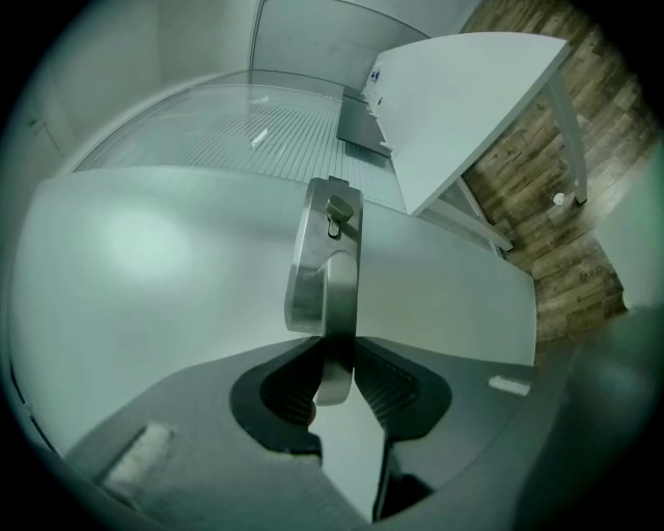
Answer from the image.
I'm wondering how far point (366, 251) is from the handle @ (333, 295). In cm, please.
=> 27.9 cm.
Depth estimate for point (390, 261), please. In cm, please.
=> 37.6 cm.
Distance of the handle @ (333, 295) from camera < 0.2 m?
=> Yes.
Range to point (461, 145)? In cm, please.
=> 24.6 cm.
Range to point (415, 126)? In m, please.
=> 0.400 m.
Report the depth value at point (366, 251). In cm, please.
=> 36.3 cm.
